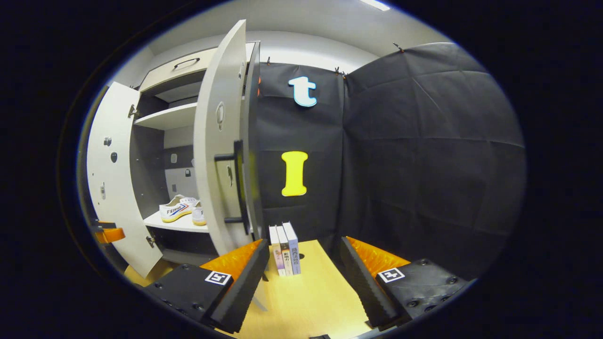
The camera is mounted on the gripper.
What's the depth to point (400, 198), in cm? ~57.4 cm
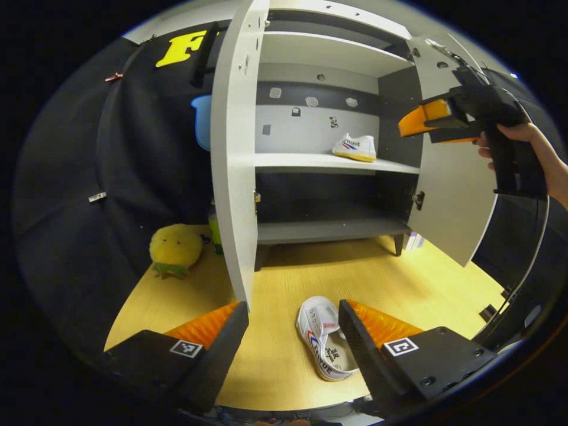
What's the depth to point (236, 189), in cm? ~20.1 cm
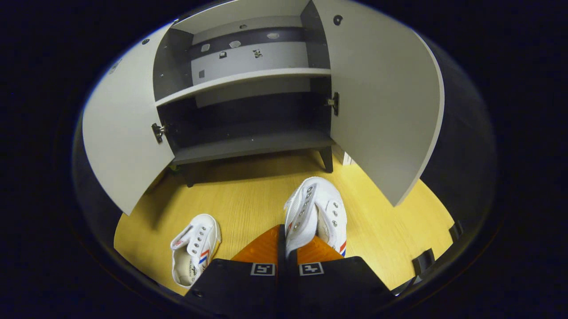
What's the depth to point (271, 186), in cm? ~39.3 cm
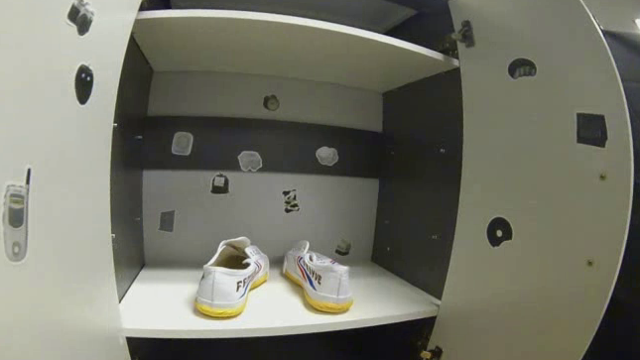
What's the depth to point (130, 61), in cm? ~38.1 cm
